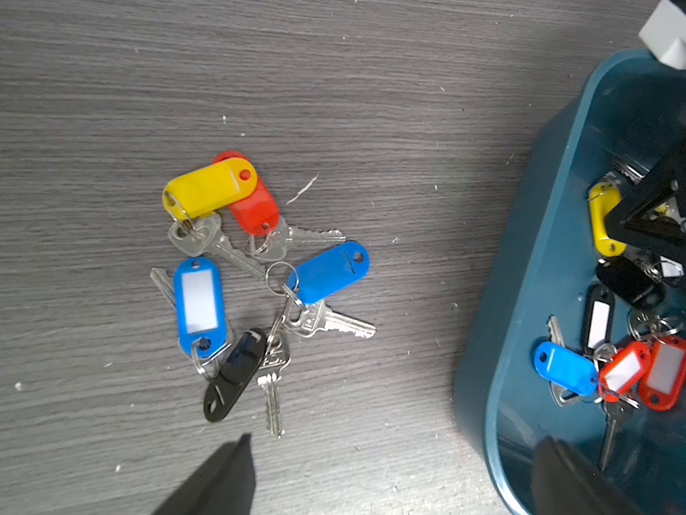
- the black-tagged key at (237,370) side relative to gripper (left/right): Left
- the red tag at (255,212) axial distance ahead of gripper: 132mm
- the red tag at (255,212) left-right relation to gripper: Left
- the black-tagged key at (237,370) z-depth: 189mm
